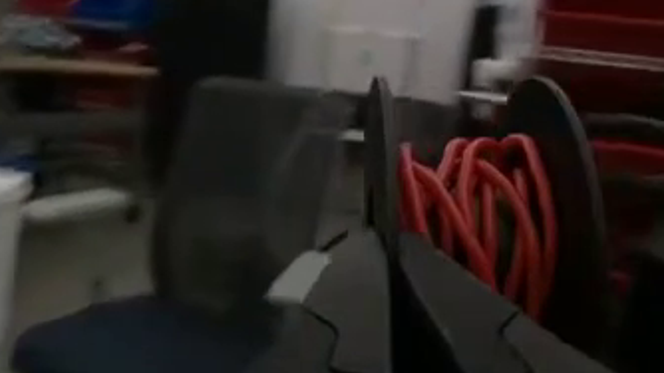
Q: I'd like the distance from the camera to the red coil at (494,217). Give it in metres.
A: Approx. 0.127 metres
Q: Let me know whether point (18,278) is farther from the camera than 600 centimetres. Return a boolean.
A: False
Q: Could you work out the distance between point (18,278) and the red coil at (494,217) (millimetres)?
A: Approx. 3166 millimetres
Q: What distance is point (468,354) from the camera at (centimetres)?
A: Approx. 6.7 centimetres
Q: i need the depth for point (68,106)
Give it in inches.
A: Approx. 152.7 inches
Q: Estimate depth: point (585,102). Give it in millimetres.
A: Approx. 1779 millimetres
